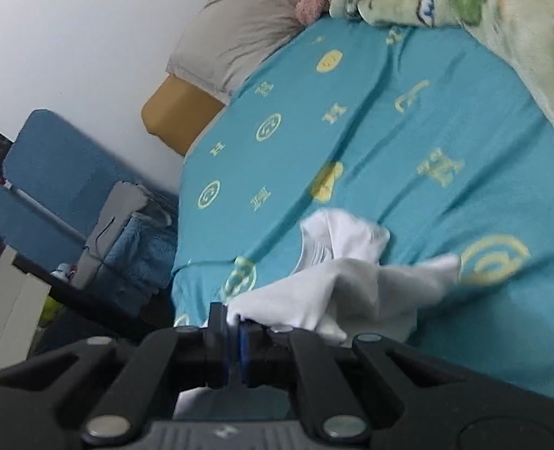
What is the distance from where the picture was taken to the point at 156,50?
1.29 metres

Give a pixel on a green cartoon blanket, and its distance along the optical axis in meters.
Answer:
(520, 14), 0.315 meters

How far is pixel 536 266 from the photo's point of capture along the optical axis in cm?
29.5

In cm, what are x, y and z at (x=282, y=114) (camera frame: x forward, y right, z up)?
(85.1, 1.5, 23.7)

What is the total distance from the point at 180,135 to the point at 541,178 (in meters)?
1.17

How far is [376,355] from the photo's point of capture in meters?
0.08

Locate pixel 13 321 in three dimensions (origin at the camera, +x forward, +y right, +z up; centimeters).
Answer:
(76.0, -59.2, -22.9)

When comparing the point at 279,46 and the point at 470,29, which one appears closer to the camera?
the point at 470,29

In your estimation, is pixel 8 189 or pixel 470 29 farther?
pixel 8 189

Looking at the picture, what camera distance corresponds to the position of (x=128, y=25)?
1.22 meters

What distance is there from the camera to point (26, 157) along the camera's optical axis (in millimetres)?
1359

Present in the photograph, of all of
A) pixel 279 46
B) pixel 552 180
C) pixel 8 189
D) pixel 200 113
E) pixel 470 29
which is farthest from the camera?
pixel 8 189

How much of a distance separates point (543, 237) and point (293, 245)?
13.29 inches

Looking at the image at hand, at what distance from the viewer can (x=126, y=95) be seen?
135.7 centimetres

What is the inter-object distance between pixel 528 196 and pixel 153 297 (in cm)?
131.1

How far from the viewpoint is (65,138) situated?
1.37m

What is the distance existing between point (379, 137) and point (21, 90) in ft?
4.47

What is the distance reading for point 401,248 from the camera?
0.41 metres
